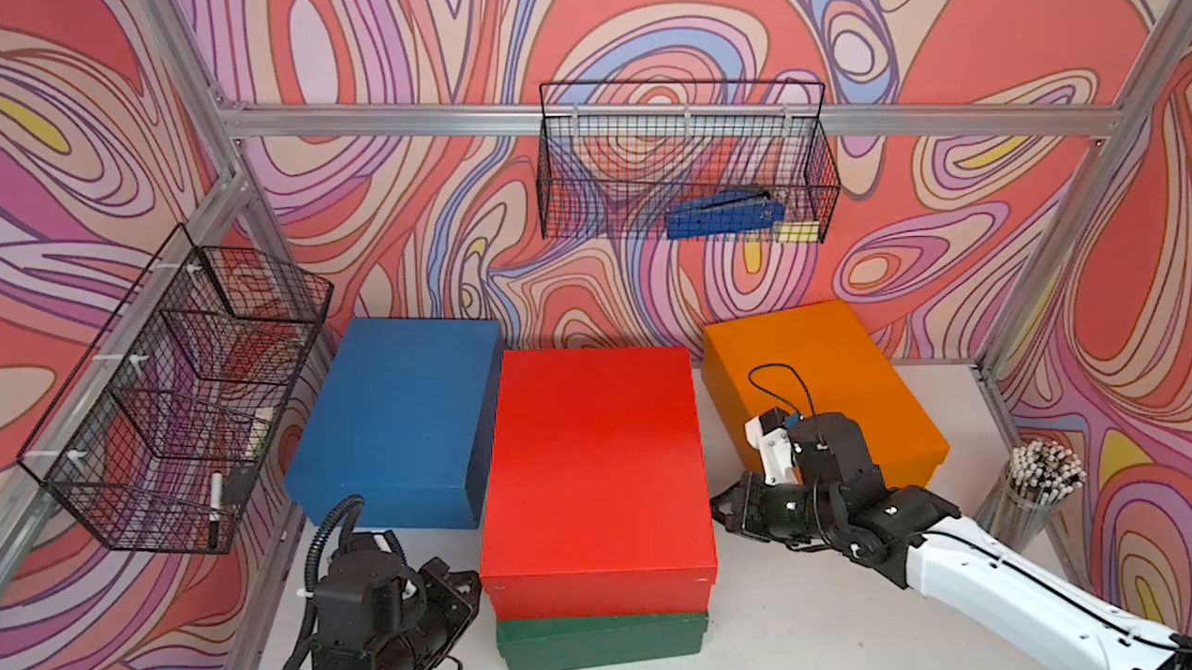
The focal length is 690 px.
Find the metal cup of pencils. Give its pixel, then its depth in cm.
(1040, 474), 85.5 cm
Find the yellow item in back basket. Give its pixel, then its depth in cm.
(789, 231), 85.7 cm
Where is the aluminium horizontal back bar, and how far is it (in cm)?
(1083, 123), 91.7 cm
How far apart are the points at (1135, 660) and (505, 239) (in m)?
0.93
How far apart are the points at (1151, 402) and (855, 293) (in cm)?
45.1
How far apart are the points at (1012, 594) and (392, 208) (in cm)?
94.5
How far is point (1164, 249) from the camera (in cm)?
85.6
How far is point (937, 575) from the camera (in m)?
0.55
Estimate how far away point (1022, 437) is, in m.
1.19
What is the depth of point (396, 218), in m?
1.04
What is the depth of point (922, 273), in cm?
113.3
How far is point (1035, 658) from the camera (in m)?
0.50
